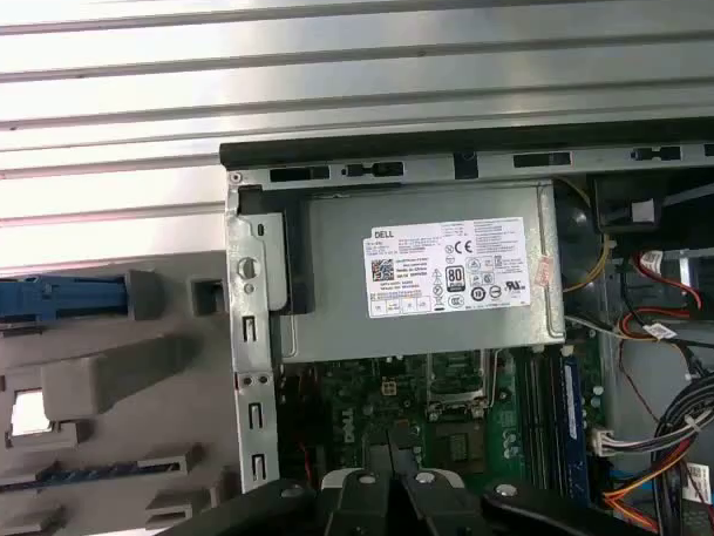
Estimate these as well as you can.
1. What's the camera depth reading for the point at (308,120)? Use millimetres.
384
2. From this vantage point, how far off is the point at (414,110)? Use millimetres.
386
3. Not the pixel distance, the real one: how far is the point at (667,419) from the point at (65,468)? Use millimetres.
448
4. Depth to the point at (502,238), please. Use millimetres.
222
5. Which has the larger distance to the camera, the point at (667,419) or the point at (369,42)?
point at (369,42)
6. Can you tell how far the point at (149,384) is from the camera? Use millimetres.
307
7. Please estimate how far the point at (414,110) lies from the point at (308,120). Use millimetres.
88
